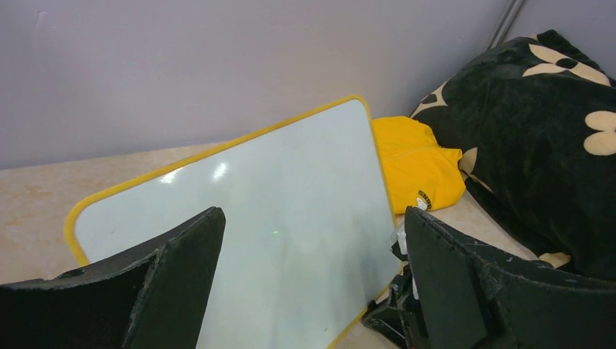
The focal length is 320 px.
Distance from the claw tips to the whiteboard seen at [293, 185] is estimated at 17.0 centimeters.
